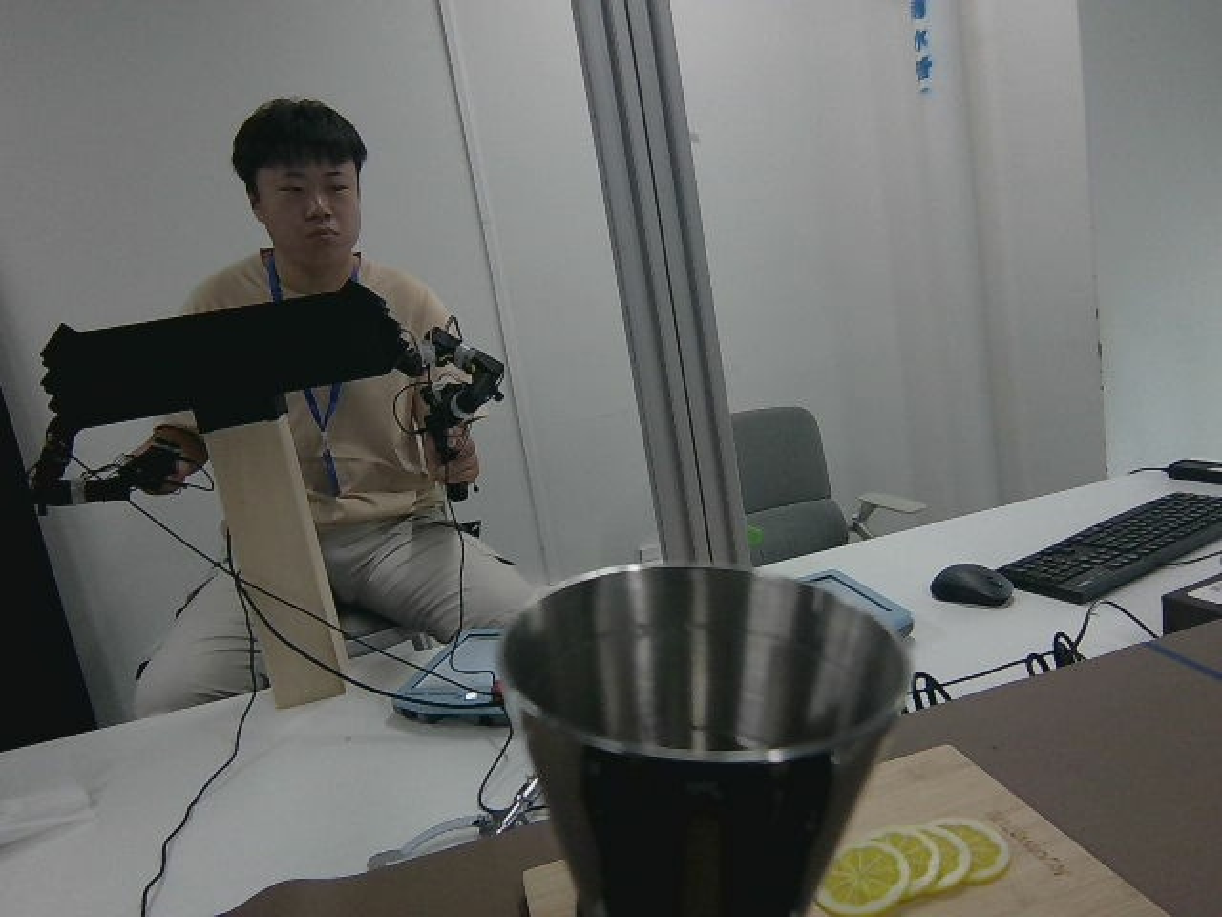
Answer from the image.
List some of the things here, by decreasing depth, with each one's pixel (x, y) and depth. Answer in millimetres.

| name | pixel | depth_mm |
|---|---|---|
| gray office chair | [783, 476] | 2197 |
| black keyboard | [1093, 562] | 1213 |
| black computer mouse | [965, 583] | 1198 |
| white tissue | [33, 814] | 1000 |
| lemon slice | [953, 851] | 537 |
| lemon slice | [990, 856] | 535 |
| lemon slice | [923, 856] | 534 |
| lemon slice | [869, 877] | 529 |
| wooden cutting board | [1049, 874] | 517 |

